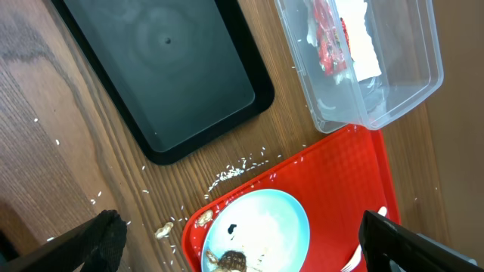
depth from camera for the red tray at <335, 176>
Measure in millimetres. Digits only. 447
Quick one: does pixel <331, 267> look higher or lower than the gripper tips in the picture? lower
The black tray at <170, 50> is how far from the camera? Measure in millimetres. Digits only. 315
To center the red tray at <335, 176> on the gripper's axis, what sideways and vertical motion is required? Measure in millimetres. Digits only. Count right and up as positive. (+170, -190)
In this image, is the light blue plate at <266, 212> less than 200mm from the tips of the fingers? no
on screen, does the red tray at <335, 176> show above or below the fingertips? above
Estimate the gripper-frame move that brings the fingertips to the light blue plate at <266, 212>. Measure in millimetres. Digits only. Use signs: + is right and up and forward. (+39, -206, +223)
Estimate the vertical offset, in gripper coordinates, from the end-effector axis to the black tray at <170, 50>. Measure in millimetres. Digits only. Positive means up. +33
